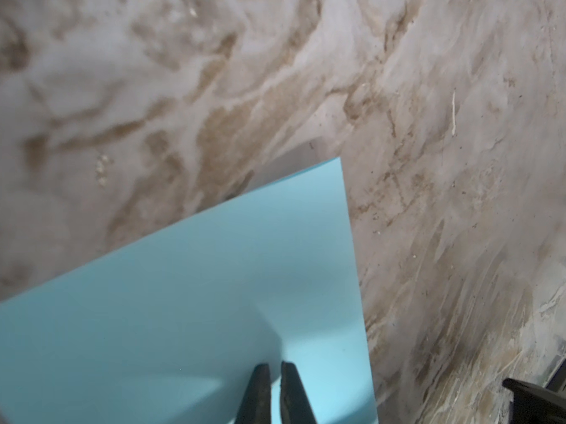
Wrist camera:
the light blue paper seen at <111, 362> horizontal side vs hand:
Left.
